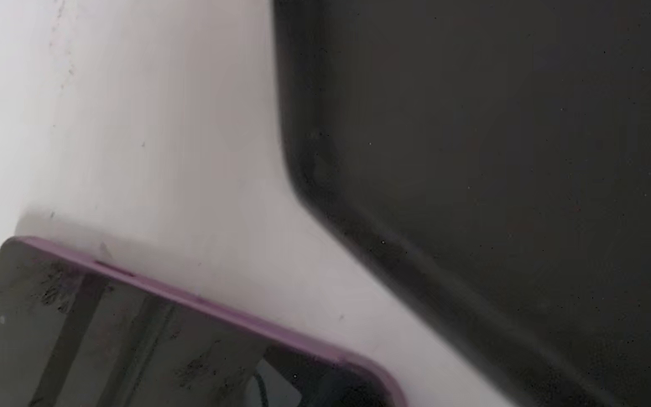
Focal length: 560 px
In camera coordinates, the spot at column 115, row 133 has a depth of 18 cm.
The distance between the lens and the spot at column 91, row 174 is 18 cm.
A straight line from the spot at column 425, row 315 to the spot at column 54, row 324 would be 13 cm long.
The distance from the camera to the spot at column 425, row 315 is 12 cm.
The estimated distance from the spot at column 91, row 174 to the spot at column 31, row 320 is 5 cm.
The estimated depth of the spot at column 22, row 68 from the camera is 20 cm.
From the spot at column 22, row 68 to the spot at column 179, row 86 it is 8 cm.
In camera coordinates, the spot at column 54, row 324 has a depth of 18 cm.
